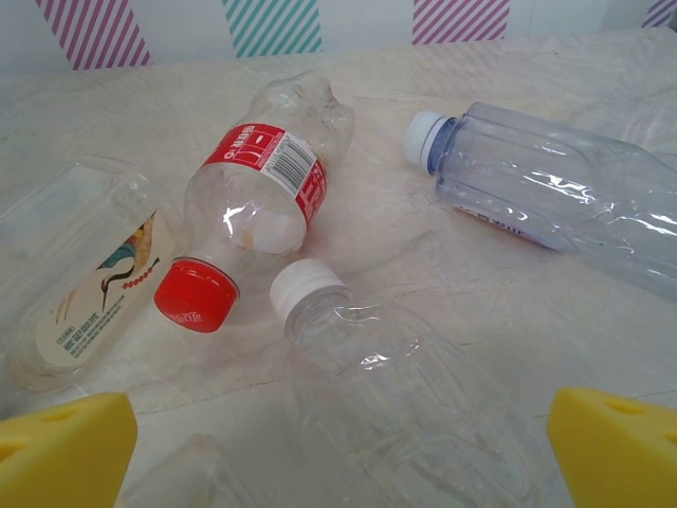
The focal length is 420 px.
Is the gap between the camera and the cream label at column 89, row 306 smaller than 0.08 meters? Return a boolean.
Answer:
False
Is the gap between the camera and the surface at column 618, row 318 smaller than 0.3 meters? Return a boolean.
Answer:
True
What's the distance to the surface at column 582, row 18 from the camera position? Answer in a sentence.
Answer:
The surface at column 582, row 18 appears at a camera distance of 0.381 meters.
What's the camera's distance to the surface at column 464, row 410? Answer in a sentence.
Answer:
Measured from the camera, the surface at column 464, row 410 is 0.165 meters away.
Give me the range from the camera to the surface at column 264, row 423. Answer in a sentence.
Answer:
The estimated depth of the surface at column 264, row 423 from the camera is 0.168 meters.
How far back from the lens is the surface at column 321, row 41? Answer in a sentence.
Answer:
The surface at column 321, row 41 has a depth from the camera of 0.403 meters.
